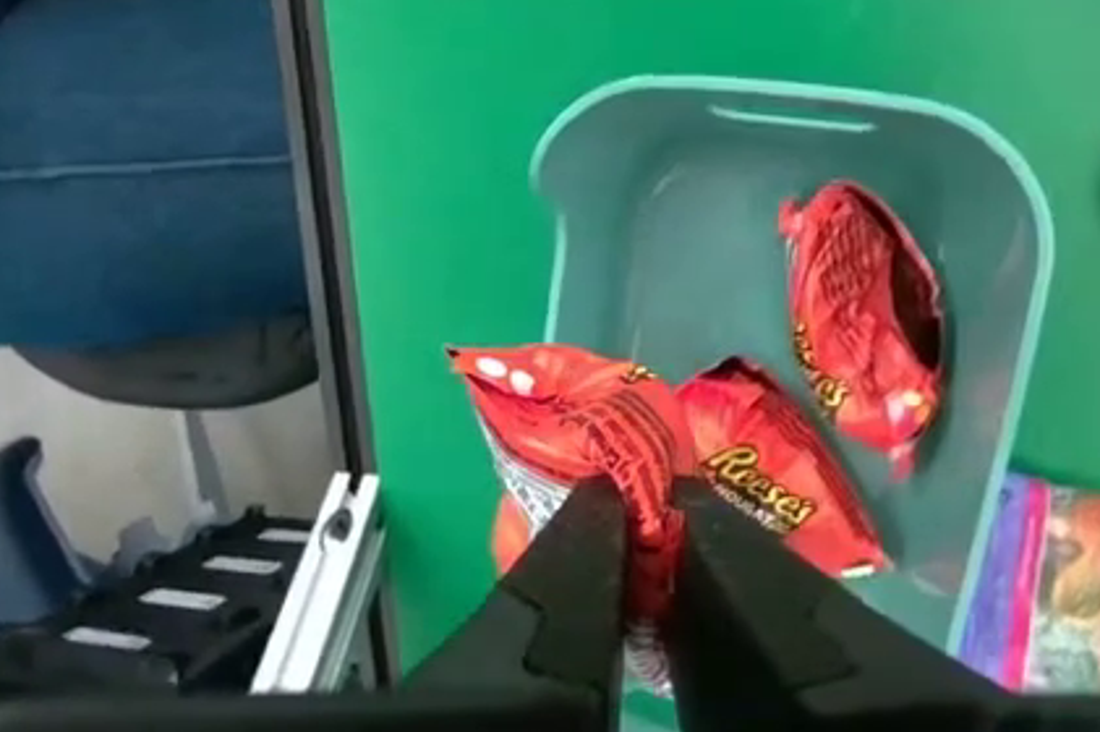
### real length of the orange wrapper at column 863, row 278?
6.1 cm

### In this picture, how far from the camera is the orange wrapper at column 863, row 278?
19.4 cm

